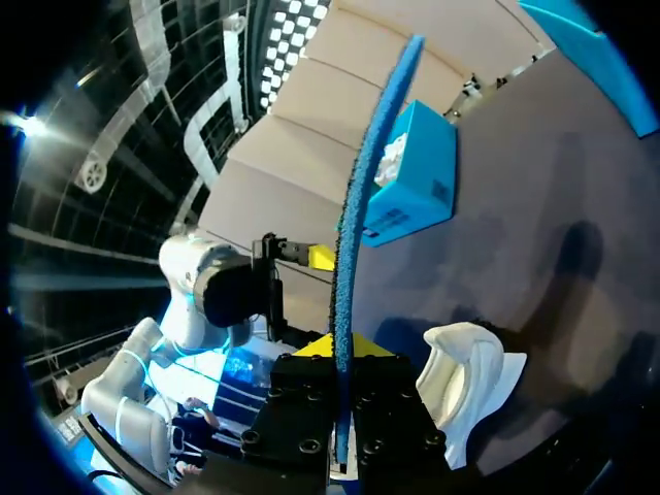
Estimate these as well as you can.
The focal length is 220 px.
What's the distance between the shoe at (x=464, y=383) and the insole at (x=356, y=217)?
17.8 centimeters.
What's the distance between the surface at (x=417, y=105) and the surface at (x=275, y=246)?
47.8 centimeters.
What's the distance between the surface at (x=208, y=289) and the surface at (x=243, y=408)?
194.5 centimeters.
